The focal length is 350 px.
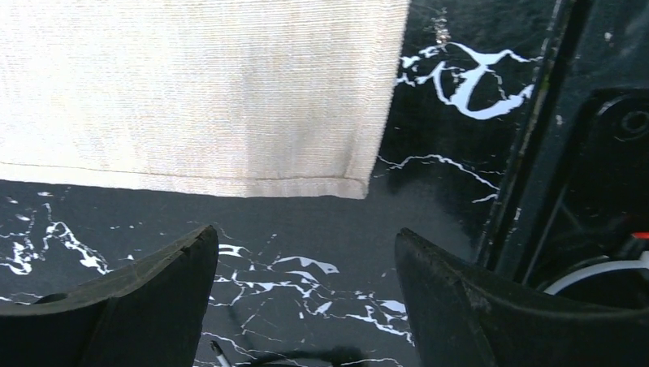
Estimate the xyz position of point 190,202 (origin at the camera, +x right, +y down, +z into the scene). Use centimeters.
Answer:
(-6.9, 1.0, 17.8)

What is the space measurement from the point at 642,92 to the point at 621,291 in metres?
0.08

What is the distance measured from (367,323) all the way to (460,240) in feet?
0.26

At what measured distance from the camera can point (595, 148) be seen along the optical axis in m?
0.15

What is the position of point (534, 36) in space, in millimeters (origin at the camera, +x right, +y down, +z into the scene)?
(74, -52, 126)

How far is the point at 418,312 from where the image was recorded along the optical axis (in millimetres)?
117

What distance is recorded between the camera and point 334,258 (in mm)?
188

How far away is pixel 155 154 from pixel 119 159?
0.80 inches

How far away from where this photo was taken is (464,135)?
0.15m

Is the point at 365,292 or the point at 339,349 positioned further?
the point at 339,349

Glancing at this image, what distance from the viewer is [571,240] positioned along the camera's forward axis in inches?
6.48

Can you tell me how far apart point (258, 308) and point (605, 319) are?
7.77 inches

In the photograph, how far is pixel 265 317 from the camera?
0.721 ft

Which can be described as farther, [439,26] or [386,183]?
[386,183]

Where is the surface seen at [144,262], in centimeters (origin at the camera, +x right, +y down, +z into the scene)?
(-5.1, 2.3, 9.7)

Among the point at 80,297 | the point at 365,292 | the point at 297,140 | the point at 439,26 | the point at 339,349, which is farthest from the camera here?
the point at 339,349

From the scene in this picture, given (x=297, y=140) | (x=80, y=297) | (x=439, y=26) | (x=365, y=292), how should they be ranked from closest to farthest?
(x=80, y=297)
(x=439, y=26)
(x=297, y=140)
(x=365, y=292)

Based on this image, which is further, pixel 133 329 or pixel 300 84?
pixel 300 84

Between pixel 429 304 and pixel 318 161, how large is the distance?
7.8 cm

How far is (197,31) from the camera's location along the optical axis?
0.442 ft

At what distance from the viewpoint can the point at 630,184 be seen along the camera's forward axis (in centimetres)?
15.3

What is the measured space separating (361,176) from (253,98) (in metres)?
0.06

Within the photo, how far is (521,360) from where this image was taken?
0.06 metres
